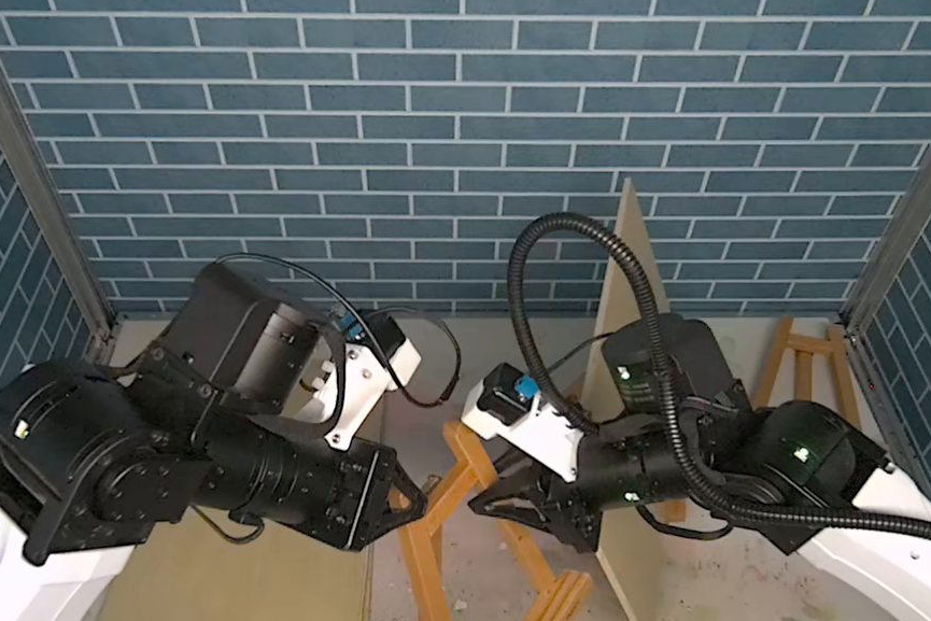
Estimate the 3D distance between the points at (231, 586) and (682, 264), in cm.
78.4
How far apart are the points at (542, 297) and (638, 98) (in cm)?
34.2
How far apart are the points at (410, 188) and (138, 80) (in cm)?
36.3
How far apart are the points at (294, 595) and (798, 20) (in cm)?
88.6
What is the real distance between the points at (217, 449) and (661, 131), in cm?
81.0
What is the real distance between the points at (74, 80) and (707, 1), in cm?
75.4
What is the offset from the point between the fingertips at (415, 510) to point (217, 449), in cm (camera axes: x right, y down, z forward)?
-9.7, -5.5, -14.8
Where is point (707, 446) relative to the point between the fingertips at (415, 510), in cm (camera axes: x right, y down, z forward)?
18.5, -5.1, -6.8
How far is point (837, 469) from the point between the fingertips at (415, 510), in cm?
27.2
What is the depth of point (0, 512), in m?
0.346
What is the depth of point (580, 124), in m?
1.014
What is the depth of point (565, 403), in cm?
54.8
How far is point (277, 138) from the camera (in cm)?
102.8
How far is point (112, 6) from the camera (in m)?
0.901
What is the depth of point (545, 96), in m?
0.980
